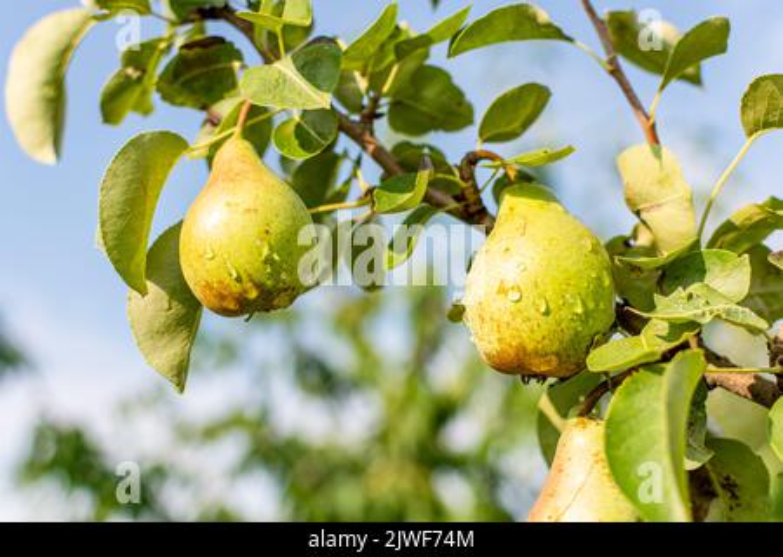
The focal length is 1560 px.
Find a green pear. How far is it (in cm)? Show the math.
Location: (538, 288)
Endpoints: (538, 185), (538, 375)
Size in pixels = 375 - 185 = 190 px
True size ≈ 8.4 cm
Depth = focal length · true size / size in pixels = 1560 · 8.4 / 190 = 69.0 cm
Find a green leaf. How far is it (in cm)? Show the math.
Location: (655, 436)
Endpoints: (646, 519), (662, 366)
Size in pixels = √((662 - 646)² + (519 - 366)²) = 154 px
True size ≈ 6.0 cm
Depth = focal length · true size / size in pixels = 1560 · 6.0 / 154 = 60.8 cm
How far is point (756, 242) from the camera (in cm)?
80.0
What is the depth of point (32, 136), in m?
0.871
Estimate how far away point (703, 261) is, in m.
0.721
